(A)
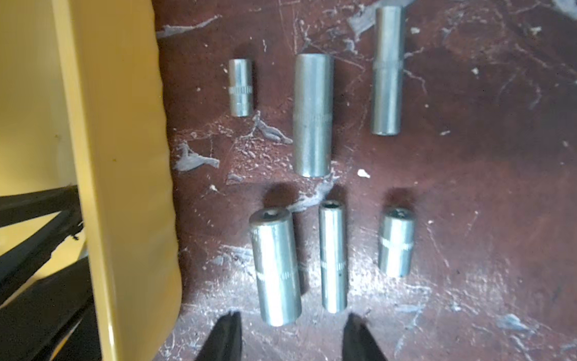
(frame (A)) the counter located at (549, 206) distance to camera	0.142 m
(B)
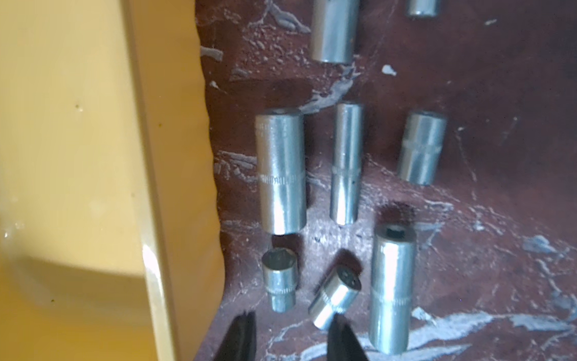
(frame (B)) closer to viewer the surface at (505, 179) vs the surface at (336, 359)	The surface at (336, 359)
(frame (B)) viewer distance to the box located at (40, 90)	0.172 m
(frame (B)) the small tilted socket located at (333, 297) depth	0.157 m
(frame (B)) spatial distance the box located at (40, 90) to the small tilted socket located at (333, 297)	0.172 m
